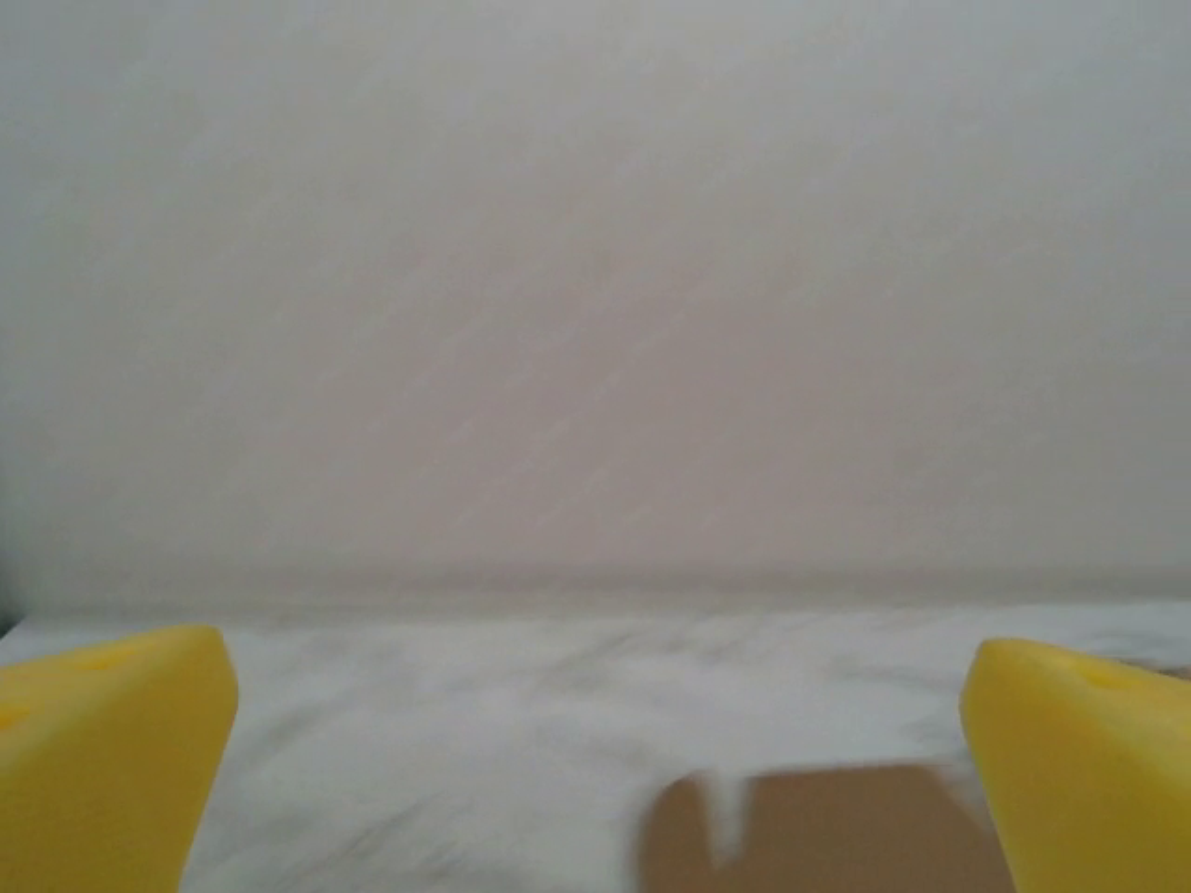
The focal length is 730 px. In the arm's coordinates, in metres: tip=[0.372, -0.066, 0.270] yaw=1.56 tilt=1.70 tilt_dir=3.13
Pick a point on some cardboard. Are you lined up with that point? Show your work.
Cardboard: at (866, 828)
Going straight down, the gripper lands: below the picture
Error right in the picture ≈ 0.158 m
Error up in the picture ≈ 0.210 m
Picture right, in the arm's axes = (cos(yaw), sin(yaw)) = (cos(1.56), sin(1.56)) = (0.011, 1.000)
Picture up, in the arm's axes = (-sin(yaw), cos(yaw)) = (-1.000, 0.011)
Move = error right × picture right + error up × picture up = 0.158 × (0.011, 1.000) + 0.210 × (-1.000, 0.011) = (-0.208, 0.160) m
Target = tip + move = (0.372, -0.066) + (-0.208, 0.160) = (0.164, 0.094) m
Length of the move = √((-0.208)² + 0.160²) = 0.262 m
Lined up (within 0.02 m)? 0.262 ≥ 0.02, so no
